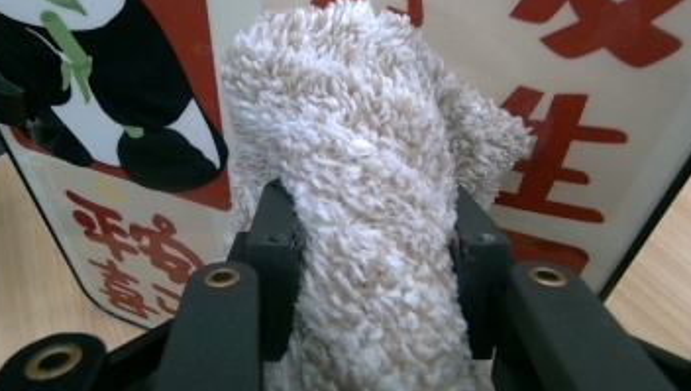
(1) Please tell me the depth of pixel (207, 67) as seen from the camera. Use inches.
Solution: 6 inches.
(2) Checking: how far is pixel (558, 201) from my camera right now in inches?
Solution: 5 inches.
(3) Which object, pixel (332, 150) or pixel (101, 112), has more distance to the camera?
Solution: Pixel (101, 112).
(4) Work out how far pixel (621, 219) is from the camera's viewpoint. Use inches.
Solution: 5 inches.
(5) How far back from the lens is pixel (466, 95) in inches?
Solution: 4 inches.
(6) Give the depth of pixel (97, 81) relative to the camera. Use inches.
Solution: 7 inches.
